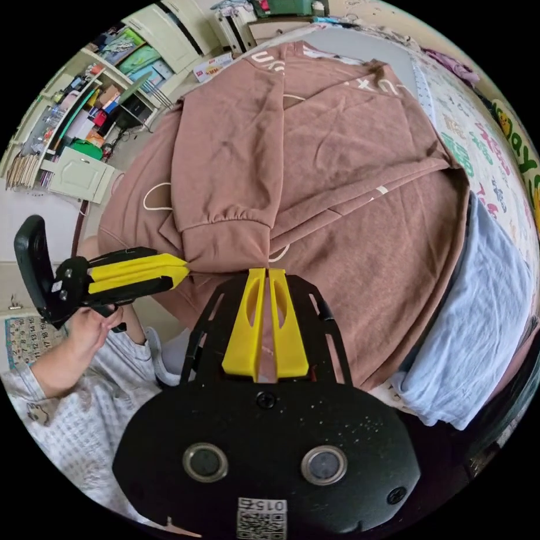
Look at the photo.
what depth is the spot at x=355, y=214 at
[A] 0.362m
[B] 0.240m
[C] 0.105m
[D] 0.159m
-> D
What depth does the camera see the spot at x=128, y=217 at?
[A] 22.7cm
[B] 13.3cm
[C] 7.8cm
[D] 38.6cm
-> A
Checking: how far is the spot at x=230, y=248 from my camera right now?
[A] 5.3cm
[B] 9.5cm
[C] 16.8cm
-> C
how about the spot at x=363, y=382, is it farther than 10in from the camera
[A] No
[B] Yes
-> A
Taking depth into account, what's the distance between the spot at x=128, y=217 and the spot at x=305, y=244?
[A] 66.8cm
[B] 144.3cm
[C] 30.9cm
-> C
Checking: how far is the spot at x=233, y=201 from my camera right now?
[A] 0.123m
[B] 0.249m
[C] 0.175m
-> C
